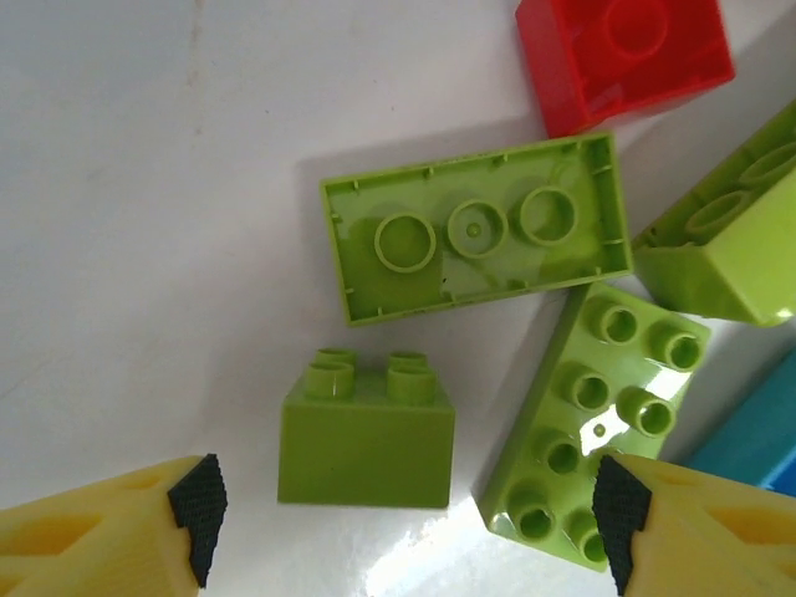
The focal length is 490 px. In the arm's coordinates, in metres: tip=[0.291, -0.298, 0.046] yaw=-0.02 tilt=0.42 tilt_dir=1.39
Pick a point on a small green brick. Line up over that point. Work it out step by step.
Small green brick: at (363, 435)
Going straight down, the gripper lands at: (406, 479)
Error right in the picture ≈ -0.007 m
Error up in the picture ≈ 0.011 m
Picture right, in the arm's axes = (cos(yaw), sin(yaw)) = (cos(-0.02), sin(-0.02)) = (1.000, -0.020)
Picture up, in the arm's axes = (-sin(yaw), cos(yaw)) = (0.020, 1.000)
Move = error right × picture right + error up × picture up = -0.007 × (1.000, -0.020) + 0.011 × (0.020, 1.000) = (-0.007, 0.011) m
Goal = tip + move = (0.291, -0.298) + (-0.007, 0.011) = (0.284, -0.287) m
Distance to move = √((-0.007)² + 0.011²) = 0.013 m
Lined up to begin with (within 0.02 m)? 0.013 < 0.02, so yes
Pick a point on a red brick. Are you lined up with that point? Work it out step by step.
Red brick: at (623, 57)
Going straight down, the gripper lands at: (406, 479)
Error right in the picture ≈ 0.043 m
Error up in the picture ≈ 0.081 m
Picture right, in the arm's axes = (cos(yaw), sin(yaw)) = (cos(-0.02), sin(-0.02)) = (1.000, -0.020)
Picture up, in the arm's axes = (-sin(yaw), cos(yaw)) = (0.020, 1.000)
Move = error right × picture right + error up × picture up = 0.043 × (1.000, -0.020) + 0.081 × (0.020, 1.000) = (0.045, 0.080) m
Goal = tip + move = (0.291, -0.298) + (0.045, 0.080) = (0.336, -0.218) m
Distance to move = √(0.045² + 0.080²) = 0.092 m
Lined up (within 0.02 m)? 0.092 ≥ 0.02, so no
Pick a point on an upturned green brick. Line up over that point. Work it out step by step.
Upturned green brick: at (479, 230)
Going straight down, the gripper lands at: (406, 479)
Error right in the picture ≈ 0.017 m
Error up in the picture ≈ 0.049 m
Picture right, in the arm's axes = (cos(yaw), sin(yaw)) = (cos(-0.02), sin(-0.02)) = (1.000, -0.020)
Picture up, in the arm's axes = (-sin(yaw), cos(yaw)) = (0.020, 1.000)
Move = error right × picture right + error up × picture up = 0.017 × (1.000, -0.020) + 0.049 × (0.020, 1.000) = (0.018, 0.049) m
Goal = tip + move = (0.291, -0.298) + (0.018, 0.049) = (0.309, -0.249) m
Distance to move = √(0.018² + 0.049²) = 0.052 m
Lined up to begin with (within 0.02 m)? 0.052 ≥ 0.02, so no
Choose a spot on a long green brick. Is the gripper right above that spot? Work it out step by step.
Long green brick: at (593, 429)
Going straight down, the gripper lands at: (406, 479)
Error right in the picture ≈ 0.044 m
Error up in the picture ≈ 0.004 m
Picture right, in the arm's axes = (cos(yaw), sin(yaw)) = (cos(-0.02), sin(-0.02)) = (1.000, -0.020)
Picture up, in the arm's axes = (-sin(yaw), cos(yaw)) = (0.020, 1.000)
Move = error right × picture right + error up × picture up = 0.044 × (1.000, -0.020) + 0.004 × (0.020, 1.000) = (0.044, 0.003) m
Goal = tip + move = (0.291, -0.298) + (0.044, 0.003) = (0.335, -0.295) m
Distance to move = √(0.044² + 0.003²) = 0.044 m
Lined up (within 0.02 m)? 0.044 ≥ 0.02, so no
